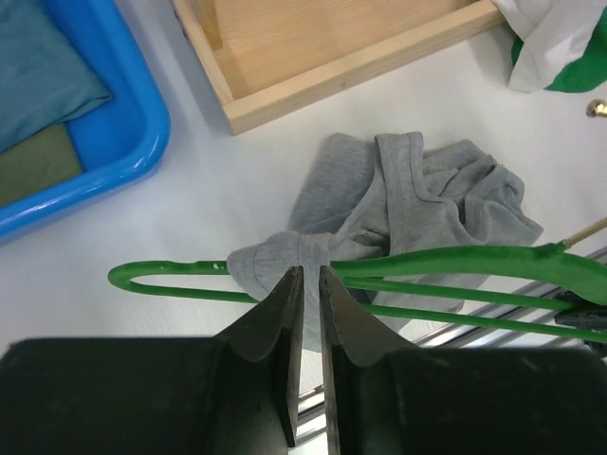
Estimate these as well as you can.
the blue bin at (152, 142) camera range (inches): 10.5
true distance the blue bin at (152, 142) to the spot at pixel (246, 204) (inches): 5.5
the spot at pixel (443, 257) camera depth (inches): 6.0
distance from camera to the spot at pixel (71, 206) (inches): 10.4
